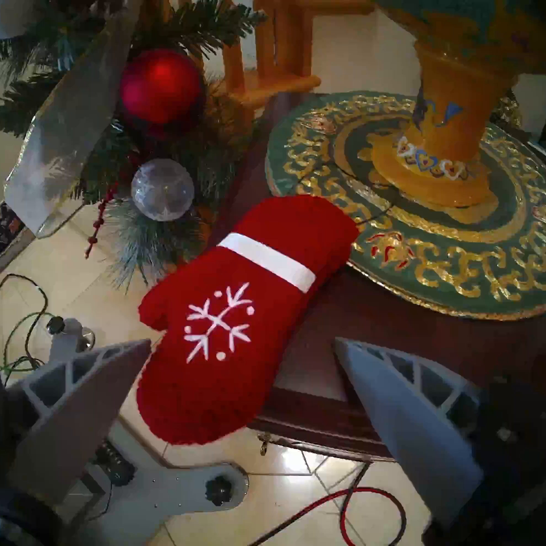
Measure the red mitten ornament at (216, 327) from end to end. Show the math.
Actual span ≈ 12.3 cm
Endpoints: (155, 434), (293, 196)
Apparent span = √((293 − 155)² + (434 − 196)²) = 275 px
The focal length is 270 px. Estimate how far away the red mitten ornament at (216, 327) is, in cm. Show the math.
Depth = focal length × actual span / apparent span = 270 × 12.3 / 275 = 12.1 cm
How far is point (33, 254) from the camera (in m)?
1.176
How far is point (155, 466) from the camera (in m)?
0.580
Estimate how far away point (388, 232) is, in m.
0.149
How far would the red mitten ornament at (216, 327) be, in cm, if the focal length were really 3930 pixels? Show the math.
Depth = focal length × actual span / apparent span = 3930 × 12.3 / 275 = 175.8 cm
